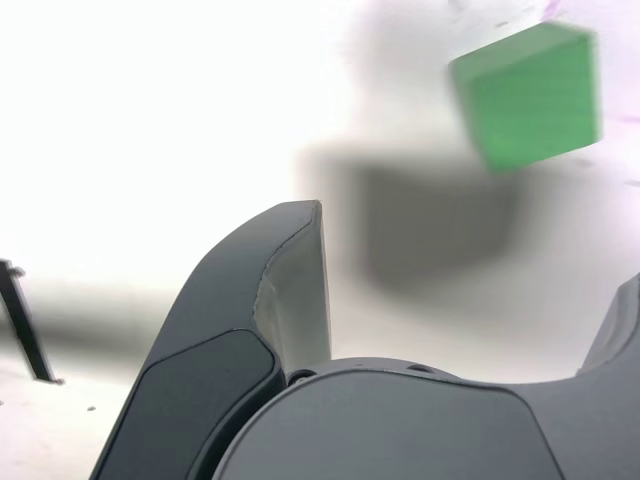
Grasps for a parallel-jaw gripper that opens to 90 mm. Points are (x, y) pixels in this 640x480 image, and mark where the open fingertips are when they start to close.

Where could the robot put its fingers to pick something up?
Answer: [[437, 121], [595, 60]]

